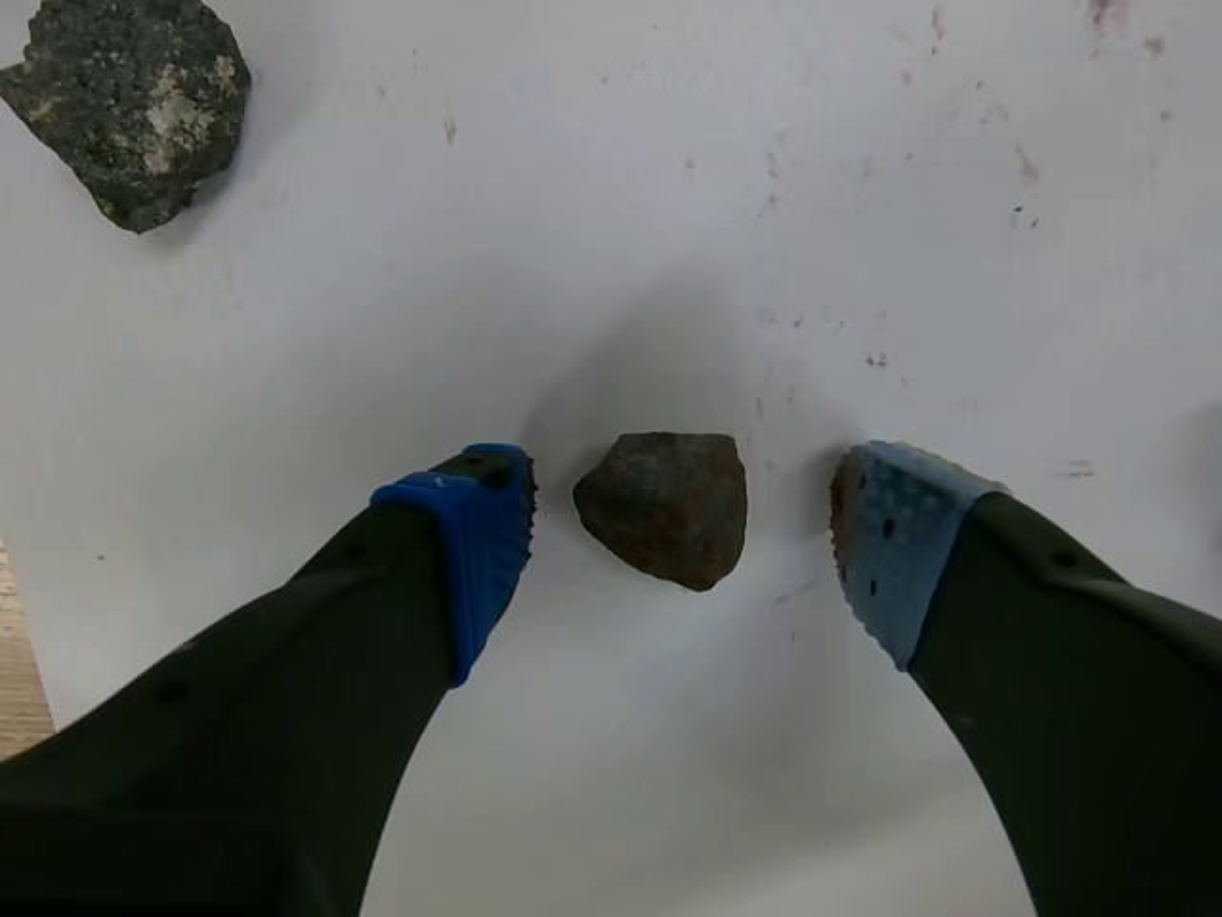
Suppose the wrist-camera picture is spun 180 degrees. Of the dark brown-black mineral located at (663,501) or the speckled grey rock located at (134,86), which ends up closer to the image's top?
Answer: The dark brown-black mineral.
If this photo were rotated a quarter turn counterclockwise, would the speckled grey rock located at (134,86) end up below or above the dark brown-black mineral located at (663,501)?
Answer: Below.
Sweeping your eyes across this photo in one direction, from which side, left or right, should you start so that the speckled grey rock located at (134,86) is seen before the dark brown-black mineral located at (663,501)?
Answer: Left.
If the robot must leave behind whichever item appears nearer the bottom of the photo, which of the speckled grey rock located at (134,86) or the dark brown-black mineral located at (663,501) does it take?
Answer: The speckled grey rock.
